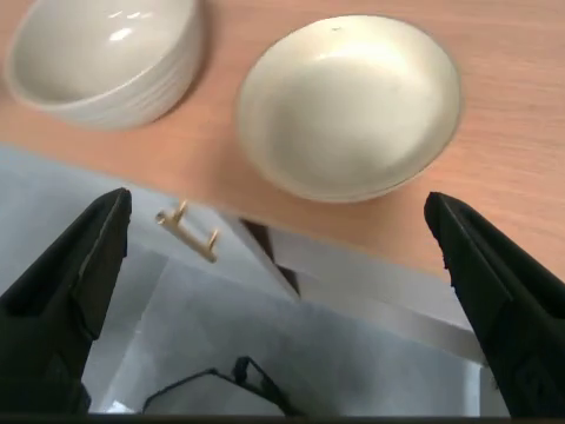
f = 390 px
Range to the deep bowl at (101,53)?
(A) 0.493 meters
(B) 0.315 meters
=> B
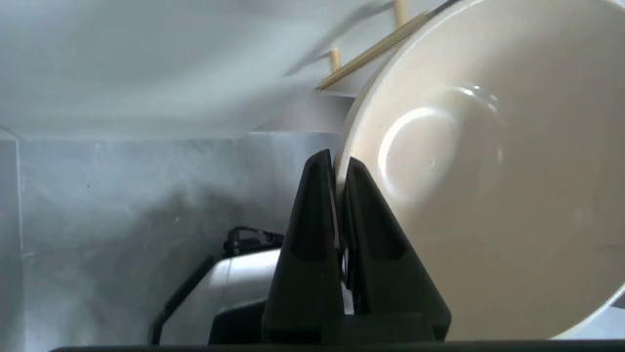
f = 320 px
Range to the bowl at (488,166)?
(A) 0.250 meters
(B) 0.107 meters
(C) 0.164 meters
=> C
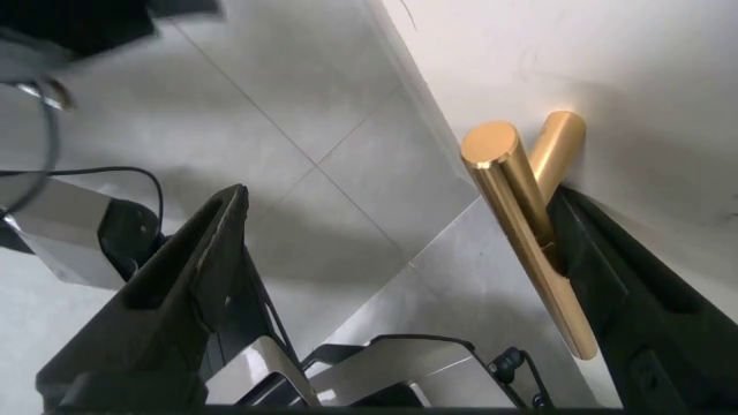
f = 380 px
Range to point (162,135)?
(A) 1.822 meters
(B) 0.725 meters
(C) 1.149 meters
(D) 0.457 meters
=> B
